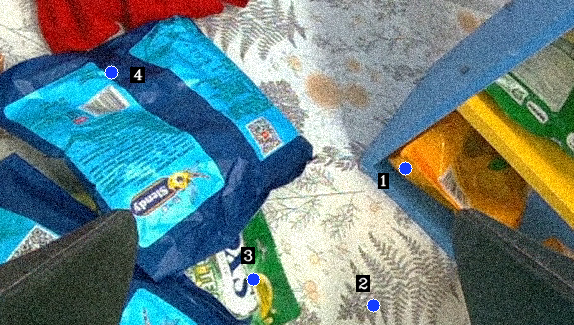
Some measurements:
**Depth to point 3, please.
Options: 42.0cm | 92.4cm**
42.0cm

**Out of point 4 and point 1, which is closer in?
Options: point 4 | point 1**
point 4

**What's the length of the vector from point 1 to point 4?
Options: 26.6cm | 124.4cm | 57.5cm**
26.6cm

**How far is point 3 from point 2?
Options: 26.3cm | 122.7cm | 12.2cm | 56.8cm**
12.2cm

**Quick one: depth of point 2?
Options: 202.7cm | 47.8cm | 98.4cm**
47.8cm

